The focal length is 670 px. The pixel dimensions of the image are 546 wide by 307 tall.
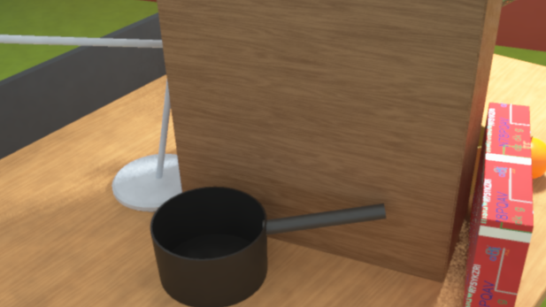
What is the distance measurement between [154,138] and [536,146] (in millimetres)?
707

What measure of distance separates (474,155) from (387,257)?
204mm

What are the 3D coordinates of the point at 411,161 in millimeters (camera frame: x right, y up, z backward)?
(182, -11, -895)

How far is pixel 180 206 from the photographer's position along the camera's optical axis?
103.1cm

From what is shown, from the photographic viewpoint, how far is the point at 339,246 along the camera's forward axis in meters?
1.025

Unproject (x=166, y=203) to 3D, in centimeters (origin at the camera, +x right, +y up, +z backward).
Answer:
(-16.1, -7.5, -100.6)

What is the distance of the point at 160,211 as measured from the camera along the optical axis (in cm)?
99.7

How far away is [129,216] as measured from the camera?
113.2 centimetres

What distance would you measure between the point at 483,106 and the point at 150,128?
67.5 cm

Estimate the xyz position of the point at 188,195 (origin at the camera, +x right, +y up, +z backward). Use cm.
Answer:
(-13.0, -6.6, -103.1)

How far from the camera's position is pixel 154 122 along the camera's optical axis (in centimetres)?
139.7

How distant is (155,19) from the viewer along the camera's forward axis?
1.500m

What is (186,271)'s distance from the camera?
911 mm

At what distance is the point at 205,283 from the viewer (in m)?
0.919

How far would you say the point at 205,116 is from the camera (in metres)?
0.997

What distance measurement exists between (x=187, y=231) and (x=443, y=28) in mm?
507
